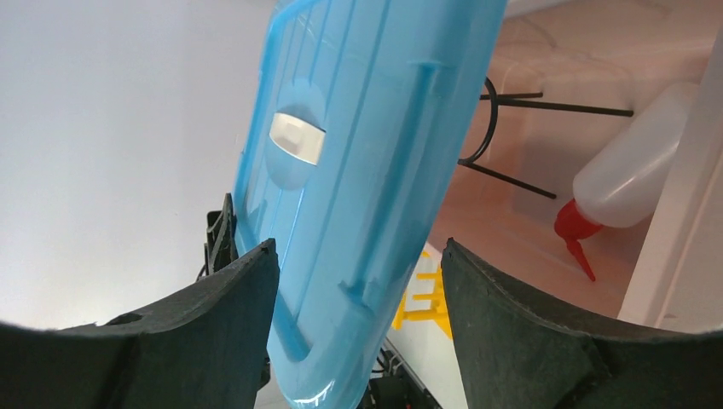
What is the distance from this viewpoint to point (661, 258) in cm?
16.2

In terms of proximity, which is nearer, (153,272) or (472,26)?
(472,26)

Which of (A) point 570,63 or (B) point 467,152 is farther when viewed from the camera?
(B) point 467,152

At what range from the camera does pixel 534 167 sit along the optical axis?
0.418 metres

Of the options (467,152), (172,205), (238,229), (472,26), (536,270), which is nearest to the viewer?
(472,26)

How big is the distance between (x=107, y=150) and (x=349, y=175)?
780 mm

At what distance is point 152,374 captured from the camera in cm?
5.8

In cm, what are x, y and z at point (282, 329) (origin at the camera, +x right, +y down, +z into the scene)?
(-4.2, 6.4, 18.7)

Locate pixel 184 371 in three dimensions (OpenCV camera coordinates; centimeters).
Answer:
(-3.4, 3.1, 6.9)

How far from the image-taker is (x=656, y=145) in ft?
0.790

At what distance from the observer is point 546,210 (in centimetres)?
39.8

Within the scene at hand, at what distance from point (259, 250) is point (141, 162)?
77.2 cm

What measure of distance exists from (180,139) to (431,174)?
781 millimetres

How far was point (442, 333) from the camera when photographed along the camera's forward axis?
586 mm

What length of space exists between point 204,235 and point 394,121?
0.794 metres

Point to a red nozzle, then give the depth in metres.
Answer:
[576,221], 0.315 metres

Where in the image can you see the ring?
(555,106)

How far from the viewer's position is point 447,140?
12.6 cm

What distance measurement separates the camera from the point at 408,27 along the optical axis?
0.133 m
